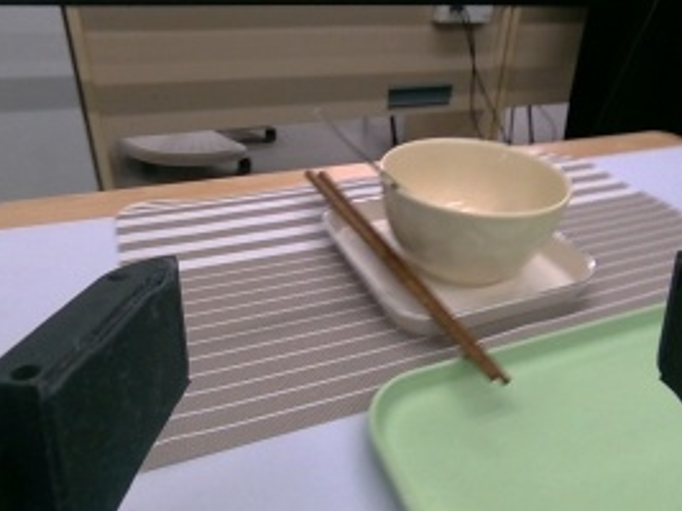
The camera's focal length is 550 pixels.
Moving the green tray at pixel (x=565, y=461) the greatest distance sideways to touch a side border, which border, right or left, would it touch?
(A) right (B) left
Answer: B
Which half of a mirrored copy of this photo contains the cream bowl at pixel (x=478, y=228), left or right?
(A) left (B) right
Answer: A
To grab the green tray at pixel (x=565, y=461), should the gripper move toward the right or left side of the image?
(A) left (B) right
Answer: B
